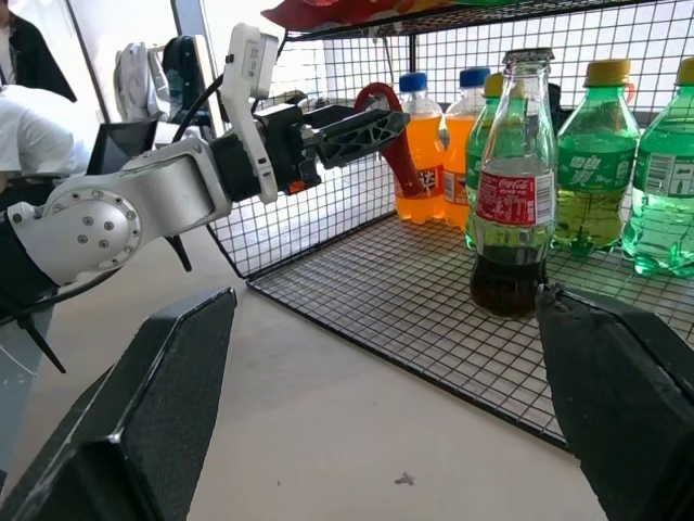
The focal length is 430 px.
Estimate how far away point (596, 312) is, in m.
0.077
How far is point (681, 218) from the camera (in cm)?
31.2
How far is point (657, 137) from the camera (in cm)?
30.7
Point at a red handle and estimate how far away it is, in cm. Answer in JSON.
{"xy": [396, 154], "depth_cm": 34.9}
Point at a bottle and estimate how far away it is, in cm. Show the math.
Pixel: (516, 192)
Endpoints: (507, 317), (526, 49)
Size in the image = sqrt((526 - 507)^2 + (317 - 49)^2) = 269 px
Real size: about 17.7 cm
Depth = focal length * real size / size in the image = 430 * 17.7 / 269 = 28.3 cm
